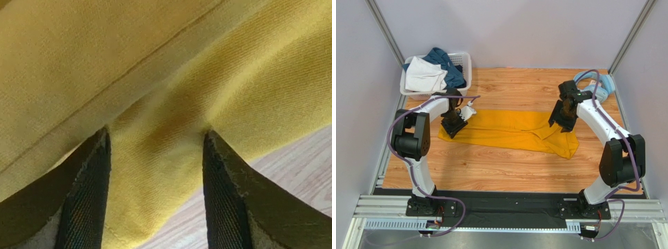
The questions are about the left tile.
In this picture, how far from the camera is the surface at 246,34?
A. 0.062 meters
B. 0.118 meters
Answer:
B.
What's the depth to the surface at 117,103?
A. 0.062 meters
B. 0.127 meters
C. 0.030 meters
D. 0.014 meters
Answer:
B.
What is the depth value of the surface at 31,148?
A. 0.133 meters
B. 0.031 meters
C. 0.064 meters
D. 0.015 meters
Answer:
A.
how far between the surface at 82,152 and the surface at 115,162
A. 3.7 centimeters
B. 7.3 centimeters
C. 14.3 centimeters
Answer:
A.
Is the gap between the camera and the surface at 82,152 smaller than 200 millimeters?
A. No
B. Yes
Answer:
B.
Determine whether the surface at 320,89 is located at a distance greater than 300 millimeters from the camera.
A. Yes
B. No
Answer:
B.
